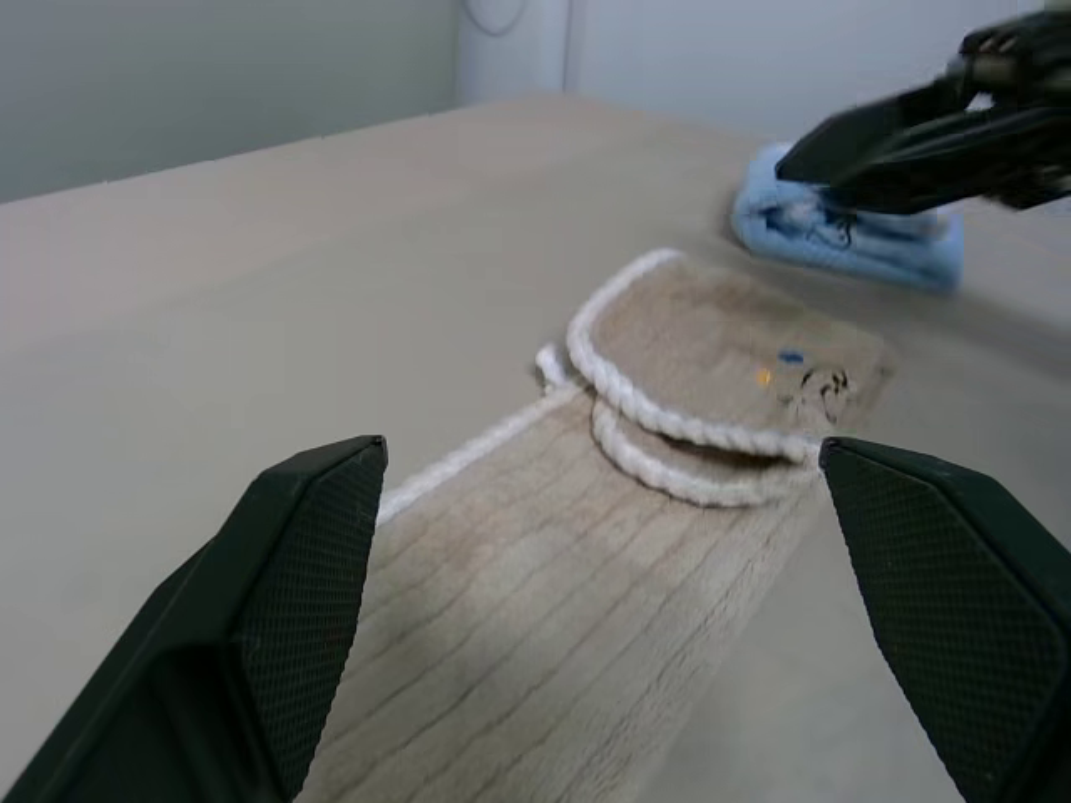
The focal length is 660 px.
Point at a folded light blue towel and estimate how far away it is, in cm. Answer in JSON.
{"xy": [844, 233], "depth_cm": 37.7}
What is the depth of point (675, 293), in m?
0.326
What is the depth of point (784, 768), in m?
0.161
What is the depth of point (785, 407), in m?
0.261
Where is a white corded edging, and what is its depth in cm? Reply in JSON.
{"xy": [650, 412], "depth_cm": 24.4}
